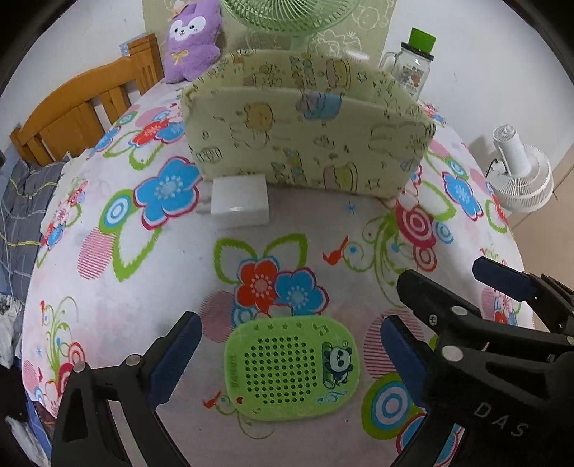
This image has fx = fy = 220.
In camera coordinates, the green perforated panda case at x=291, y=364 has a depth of 5.2 inches.
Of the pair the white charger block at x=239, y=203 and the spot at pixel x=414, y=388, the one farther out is the white charger block at x=239, y=203.
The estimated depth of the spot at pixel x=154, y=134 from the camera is 9.5 inches.
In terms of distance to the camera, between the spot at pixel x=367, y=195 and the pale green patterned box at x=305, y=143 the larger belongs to the spot at pixel x=367, y=195.
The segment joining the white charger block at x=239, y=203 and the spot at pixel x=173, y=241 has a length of 2.7 inches.
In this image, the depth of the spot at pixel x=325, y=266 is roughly 6.8 inches.
